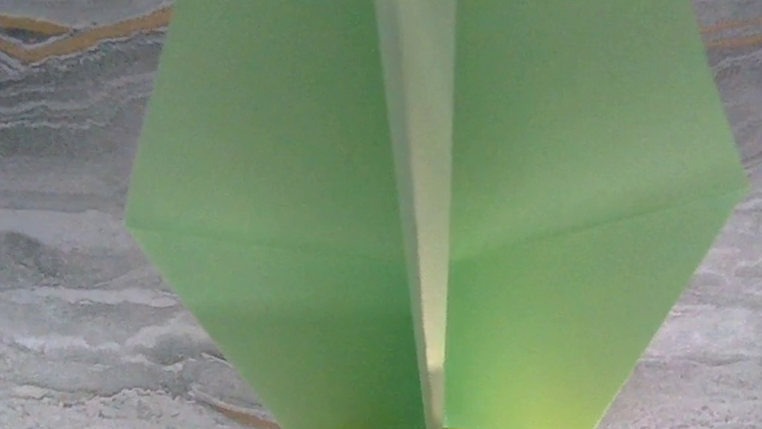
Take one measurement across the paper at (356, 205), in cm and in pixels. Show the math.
Real size ≈ 11.4 cm
Endpoints: (129, 205), (733, 205)
Size in pixels = 733 - 129 = 604 px
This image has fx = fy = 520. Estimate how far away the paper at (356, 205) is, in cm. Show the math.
Distance from the camera = focal length × real size / size in pixels = 520 × 11.4 / 604 = 9.8 cm
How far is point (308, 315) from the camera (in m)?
0.10
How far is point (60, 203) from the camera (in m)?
0.10
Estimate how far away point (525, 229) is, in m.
0.10
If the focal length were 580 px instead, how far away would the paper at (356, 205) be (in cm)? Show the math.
Distance from the camera = focal length × real size / size in pixels = 580 × 11.4 / 604 = 10.9 cm
